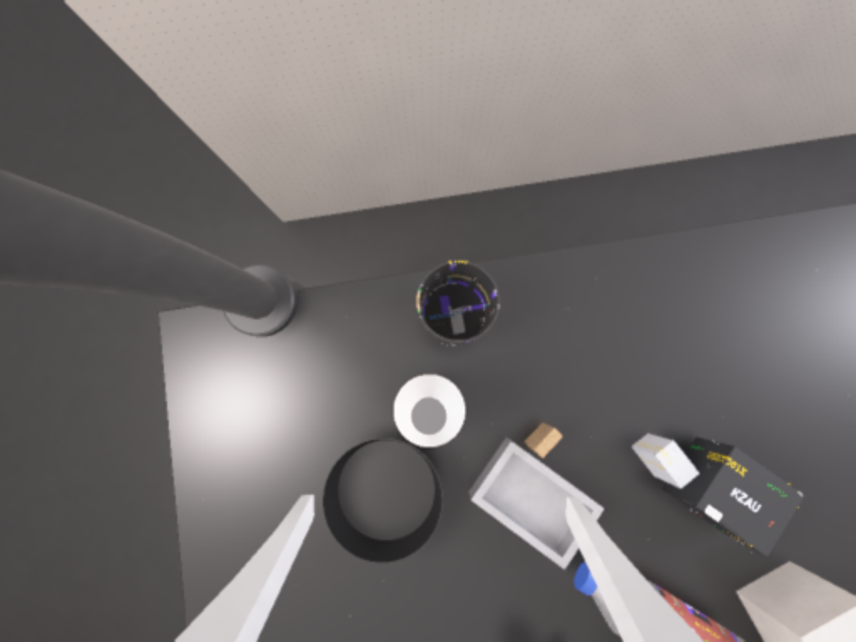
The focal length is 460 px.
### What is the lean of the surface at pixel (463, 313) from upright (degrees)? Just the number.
90

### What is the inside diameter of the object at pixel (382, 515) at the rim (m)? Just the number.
0.133

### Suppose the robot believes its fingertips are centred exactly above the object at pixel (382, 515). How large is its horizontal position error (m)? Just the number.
0.119

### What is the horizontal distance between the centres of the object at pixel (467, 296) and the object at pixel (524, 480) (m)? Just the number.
0.240

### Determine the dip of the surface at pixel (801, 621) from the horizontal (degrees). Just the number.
90

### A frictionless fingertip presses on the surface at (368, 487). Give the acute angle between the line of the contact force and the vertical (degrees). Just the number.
0

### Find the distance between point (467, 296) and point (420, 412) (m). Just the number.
0.237

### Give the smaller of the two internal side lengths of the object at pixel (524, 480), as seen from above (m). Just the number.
0.063

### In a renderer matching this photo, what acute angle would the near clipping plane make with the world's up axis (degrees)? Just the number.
83

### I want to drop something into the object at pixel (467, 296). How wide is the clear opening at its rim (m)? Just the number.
0.083

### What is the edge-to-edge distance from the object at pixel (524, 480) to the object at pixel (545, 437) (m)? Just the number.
0.006

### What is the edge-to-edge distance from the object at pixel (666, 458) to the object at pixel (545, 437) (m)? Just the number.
0.100

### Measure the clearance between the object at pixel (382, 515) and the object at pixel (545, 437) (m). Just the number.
0.110

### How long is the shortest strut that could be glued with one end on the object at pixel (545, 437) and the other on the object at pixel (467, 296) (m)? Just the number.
0.131

